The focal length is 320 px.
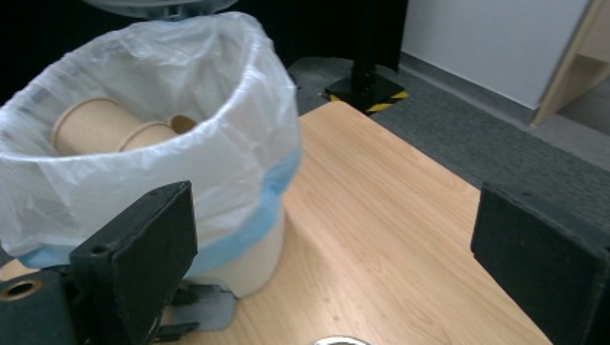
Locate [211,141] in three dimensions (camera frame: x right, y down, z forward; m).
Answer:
(-0.057, -0.019, 0.195)

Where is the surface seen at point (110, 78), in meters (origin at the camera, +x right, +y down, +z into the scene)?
(-0.198, -0.096, 0.322)

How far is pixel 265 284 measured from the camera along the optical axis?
0.37 meters

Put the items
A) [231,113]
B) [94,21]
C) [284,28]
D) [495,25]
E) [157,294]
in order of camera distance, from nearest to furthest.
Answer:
[157,294] → [231,113] → [94,21] → [495,25] → [284,28]

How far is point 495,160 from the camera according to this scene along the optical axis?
1.25 meters

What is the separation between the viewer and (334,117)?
1.909ft

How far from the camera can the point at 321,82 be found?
1717mm

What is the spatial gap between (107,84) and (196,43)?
0.10 m

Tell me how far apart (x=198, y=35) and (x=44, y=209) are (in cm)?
20.0

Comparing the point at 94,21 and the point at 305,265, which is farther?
the point at 94,21

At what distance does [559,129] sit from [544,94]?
182 millimetres

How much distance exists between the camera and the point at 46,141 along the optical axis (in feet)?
0.83

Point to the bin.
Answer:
(239,262)

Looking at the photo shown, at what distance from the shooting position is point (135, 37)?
323 mm

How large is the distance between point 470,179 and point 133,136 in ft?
4.02

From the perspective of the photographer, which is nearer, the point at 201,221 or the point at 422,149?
the point at 201,221

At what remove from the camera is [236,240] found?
0.24m

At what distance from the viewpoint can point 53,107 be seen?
270mm
